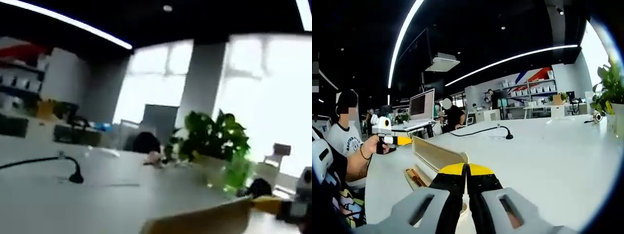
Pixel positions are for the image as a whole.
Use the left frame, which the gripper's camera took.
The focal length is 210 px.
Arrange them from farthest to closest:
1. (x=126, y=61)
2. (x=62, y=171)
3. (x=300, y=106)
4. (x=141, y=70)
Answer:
(x=126, y=61) > (x=141, y=70) > (x=300, y=106) > (x=62, y=171)

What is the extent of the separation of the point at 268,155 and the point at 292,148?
84.0 centimetres

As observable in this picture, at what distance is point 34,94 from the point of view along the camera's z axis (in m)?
4.208

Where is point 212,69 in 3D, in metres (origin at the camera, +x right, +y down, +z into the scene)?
(0.853, -0.736, 3.001)

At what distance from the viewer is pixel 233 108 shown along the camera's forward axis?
2.674 meters

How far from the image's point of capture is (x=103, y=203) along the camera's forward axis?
0.383 metres

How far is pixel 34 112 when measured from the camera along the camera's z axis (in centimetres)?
263.3

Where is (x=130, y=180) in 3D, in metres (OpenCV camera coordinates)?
(-0.084, 0.202, 0.638)

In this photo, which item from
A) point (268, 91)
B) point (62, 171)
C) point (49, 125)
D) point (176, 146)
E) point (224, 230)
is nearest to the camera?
point (224, 230)

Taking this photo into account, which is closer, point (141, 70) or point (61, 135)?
point (61, 135)

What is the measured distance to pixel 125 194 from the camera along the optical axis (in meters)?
0.489

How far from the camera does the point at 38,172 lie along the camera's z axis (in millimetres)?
453

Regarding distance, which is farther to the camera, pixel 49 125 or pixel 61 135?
pixel 61 135

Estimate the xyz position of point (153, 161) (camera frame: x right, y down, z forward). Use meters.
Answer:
(-0.013, 0.240, 1.102)

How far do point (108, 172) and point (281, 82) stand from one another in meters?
2.472

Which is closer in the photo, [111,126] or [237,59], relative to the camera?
[237,59]

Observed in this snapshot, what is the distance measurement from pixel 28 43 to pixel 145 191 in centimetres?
509.9

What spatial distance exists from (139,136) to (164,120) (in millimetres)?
1259

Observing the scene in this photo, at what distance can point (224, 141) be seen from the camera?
95.5cm

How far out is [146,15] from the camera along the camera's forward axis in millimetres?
3347

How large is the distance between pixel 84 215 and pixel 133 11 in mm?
3626

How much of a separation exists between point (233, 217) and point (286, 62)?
9.055 ft

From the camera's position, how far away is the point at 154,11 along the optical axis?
316.3 cm
